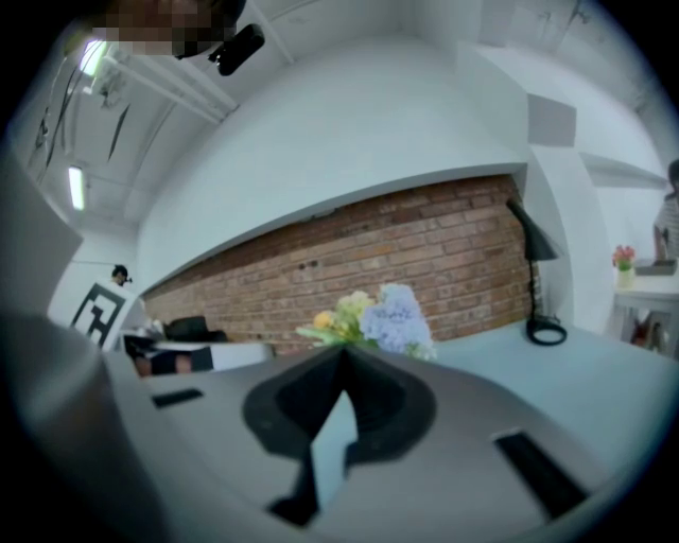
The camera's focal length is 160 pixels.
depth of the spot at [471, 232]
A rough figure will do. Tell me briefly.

Maybe 559 mm.

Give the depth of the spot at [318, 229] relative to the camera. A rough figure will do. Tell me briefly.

Close to 764 mm.

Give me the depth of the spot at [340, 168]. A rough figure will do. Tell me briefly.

Around 601 mm.

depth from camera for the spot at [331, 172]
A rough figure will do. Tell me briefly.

Close to 611 mm.

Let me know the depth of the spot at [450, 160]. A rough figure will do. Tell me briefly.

Looks like 472 mm.

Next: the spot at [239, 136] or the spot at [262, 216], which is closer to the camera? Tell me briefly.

Going with the spot at [262, 216].

